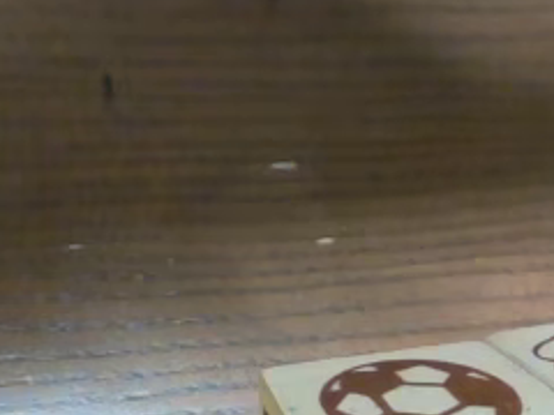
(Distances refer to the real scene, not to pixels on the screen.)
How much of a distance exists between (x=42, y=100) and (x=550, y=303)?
118 millimetres

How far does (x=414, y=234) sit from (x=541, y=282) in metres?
0.033

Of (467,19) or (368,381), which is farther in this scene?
(467,19)

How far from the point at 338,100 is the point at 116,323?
2.51 inches

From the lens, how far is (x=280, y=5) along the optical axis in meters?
0.152

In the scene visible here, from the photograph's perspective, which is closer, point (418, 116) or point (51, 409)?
point (51, 409)

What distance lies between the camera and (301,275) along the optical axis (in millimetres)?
155

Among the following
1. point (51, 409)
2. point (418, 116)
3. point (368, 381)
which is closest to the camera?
point (368, 381)

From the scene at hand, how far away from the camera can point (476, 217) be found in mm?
166

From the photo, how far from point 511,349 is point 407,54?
0.077 meters

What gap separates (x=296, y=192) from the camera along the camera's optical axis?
154mm

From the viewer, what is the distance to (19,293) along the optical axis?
0.455 ft

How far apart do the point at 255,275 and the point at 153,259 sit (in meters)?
0.021

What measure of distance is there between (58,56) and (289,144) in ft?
0.159

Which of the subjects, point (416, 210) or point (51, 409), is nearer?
point (51, 409)

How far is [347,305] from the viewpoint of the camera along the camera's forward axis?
15.8 cm

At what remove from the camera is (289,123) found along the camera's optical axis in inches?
6.04

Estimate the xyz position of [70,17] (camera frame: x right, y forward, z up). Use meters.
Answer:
(-0.039, 0.140, 0.036)

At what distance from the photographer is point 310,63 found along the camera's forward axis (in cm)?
15.5

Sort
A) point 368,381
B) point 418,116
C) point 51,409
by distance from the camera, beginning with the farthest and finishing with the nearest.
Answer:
point 418,116, point 51,409, point 368,381

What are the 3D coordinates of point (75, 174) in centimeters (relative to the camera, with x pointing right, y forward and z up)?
(-3.9, 14.1, 0.6)

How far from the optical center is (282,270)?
154 millimetres

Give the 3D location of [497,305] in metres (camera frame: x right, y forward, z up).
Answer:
(0.048, 0.168, -0.022)
